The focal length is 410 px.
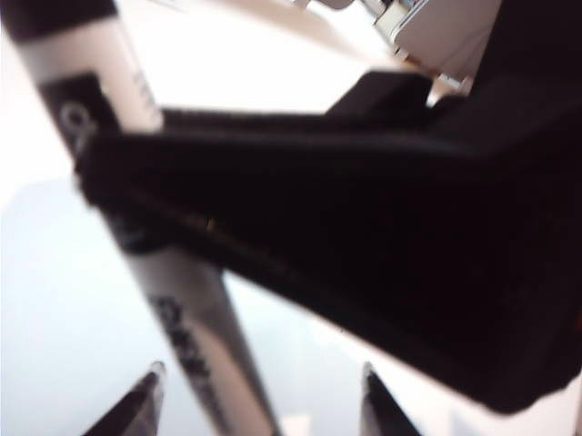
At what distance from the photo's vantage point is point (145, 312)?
0.20 m

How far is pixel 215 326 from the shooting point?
0.244ft

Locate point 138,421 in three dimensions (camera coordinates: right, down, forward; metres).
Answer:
(-0.032, 0.040, 0.083)

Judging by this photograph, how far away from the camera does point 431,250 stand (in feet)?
0.25

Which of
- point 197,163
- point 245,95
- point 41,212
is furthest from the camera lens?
point 245,95

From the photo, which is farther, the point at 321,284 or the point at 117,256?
the point at 117,256

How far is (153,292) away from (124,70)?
0.04 meters

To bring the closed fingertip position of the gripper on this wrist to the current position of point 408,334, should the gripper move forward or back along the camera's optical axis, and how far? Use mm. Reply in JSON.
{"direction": "back", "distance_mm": 22}

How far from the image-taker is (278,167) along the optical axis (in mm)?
65

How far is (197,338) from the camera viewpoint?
74 millimetres

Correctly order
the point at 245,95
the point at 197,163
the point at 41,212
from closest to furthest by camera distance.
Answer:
1. the point at 197,163
2. the point at 41,212
3. the point at 245,95

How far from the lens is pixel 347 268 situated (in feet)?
0.23

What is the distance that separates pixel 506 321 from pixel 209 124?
0.214 feet

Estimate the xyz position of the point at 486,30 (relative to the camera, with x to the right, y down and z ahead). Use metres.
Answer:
(0.420, -0.422, 0.925)

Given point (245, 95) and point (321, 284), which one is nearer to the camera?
point (321, 284)

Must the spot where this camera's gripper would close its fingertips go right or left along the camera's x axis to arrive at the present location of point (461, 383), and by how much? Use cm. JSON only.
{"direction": "right", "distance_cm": 3.9}

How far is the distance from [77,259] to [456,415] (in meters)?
0.27

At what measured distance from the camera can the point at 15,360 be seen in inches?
6.06

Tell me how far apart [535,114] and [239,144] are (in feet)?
0.17

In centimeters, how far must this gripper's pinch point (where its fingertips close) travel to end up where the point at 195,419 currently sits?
10.8

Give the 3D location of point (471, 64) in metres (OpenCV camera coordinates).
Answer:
(0.427, -0.382, 1.026)

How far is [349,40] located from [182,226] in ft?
2.64

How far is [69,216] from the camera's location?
0.20 metres

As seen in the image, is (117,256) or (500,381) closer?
(500,381)

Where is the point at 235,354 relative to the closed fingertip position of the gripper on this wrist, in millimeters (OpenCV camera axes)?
(-3, -12, -16)

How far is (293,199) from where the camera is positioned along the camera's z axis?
0.07 m
